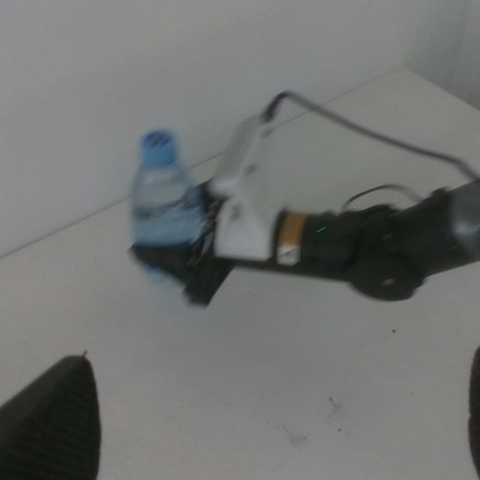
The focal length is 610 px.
Before the grasp: does the bottle located at <166, 197> fit within a 3.9 cm grip aperture?

no

real length of the bottle located at <166, 197>? Roughly is fine.

Looks like 10 cm.

